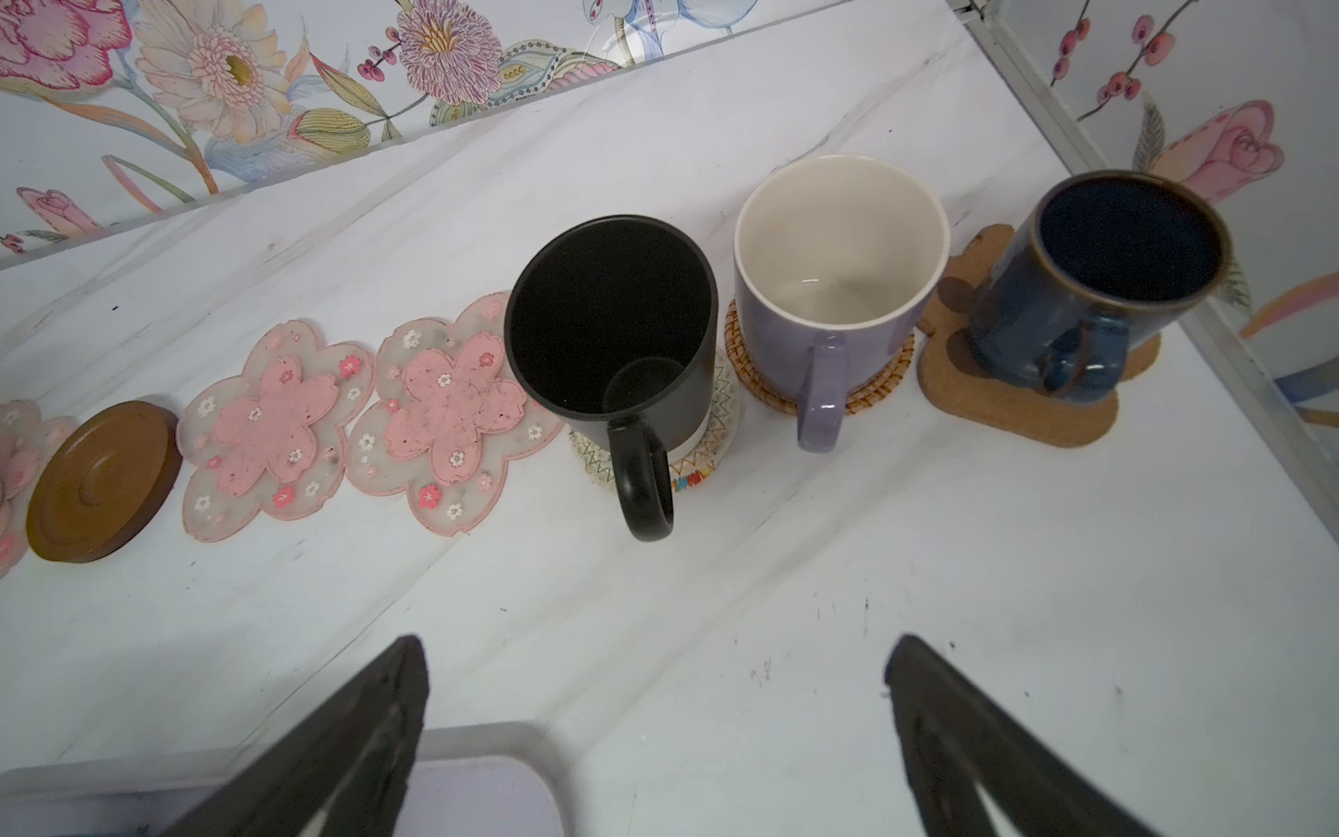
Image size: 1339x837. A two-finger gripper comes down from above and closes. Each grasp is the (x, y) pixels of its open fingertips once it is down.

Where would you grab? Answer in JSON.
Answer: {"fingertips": [[511, 398], [688, 472]]}

